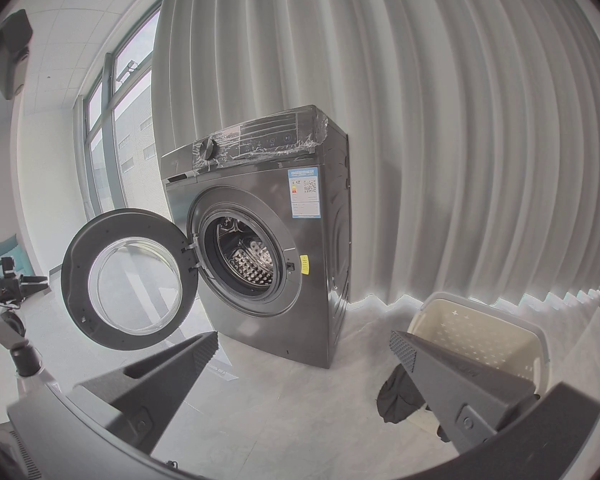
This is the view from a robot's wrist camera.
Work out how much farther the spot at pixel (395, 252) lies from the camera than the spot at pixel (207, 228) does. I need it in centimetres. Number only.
20.1
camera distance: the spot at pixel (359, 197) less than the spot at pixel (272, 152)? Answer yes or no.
No.
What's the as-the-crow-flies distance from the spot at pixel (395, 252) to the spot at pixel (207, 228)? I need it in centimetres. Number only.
76.3
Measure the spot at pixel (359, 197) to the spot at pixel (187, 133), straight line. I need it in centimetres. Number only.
103.5
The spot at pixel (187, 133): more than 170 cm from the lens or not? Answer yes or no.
No.
